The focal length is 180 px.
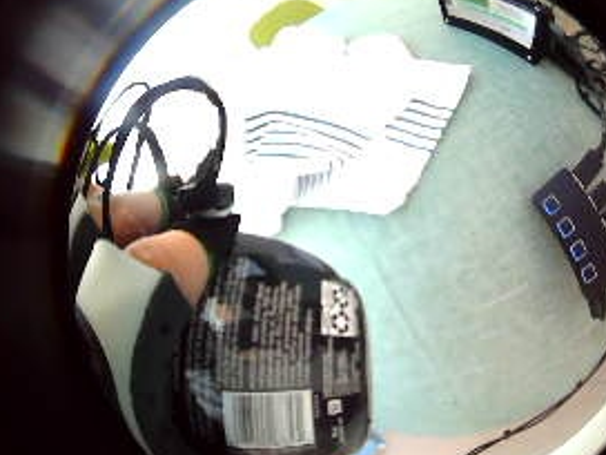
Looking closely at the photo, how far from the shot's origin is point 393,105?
0.409 ft

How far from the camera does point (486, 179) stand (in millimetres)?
81

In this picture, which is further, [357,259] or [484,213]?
[357,259]

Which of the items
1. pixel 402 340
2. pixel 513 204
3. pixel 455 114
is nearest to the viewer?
pixel 513 204

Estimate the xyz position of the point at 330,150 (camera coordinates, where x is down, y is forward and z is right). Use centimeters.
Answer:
(-6.9, 15.5, 2.2)

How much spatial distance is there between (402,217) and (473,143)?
9.0 cm

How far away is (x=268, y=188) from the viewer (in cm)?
18.4

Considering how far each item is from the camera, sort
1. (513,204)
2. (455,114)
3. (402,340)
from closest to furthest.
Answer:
(513,204) < (455,114) < (402,340)

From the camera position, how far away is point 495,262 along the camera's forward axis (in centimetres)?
7.5

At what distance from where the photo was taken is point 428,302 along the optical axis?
0.12 metres

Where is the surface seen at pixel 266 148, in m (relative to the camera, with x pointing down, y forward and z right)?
(-0.071, 0.158, -0.037)

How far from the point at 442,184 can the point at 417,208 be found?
0.098 ft

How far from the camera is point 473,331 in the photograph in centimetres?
8.4

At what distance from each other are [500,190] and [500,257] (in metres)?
0.05

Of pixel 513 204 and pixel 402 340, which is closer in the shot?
pixel 513 204

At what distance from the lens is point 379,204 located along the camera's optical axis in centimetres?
13.4

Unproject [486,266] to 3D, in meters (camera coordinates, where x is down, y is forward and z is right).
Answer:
(0.029, 0.082, 0.130)

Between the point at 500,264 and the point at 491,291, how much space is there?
2.3 cm

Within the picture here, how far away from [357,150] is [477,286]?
0.528ft

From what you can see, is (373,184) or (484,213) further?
(373,184)

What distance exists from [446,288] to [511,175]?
0.10m

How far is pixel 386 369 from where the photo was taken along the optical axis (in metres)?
0.14

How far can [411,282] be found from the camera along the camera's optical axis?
13.2 centimetres
